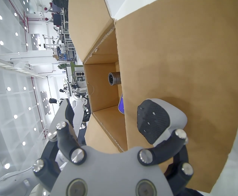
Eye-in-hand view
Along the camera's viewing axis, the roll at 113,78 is 13.0 inches out.
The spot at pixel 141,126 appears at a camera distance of 3.9 inches.
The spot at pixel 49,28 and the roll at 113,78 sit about 310.6 inches from each other.
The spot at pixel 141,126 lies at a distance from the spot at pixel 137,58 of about 3.0 inches.
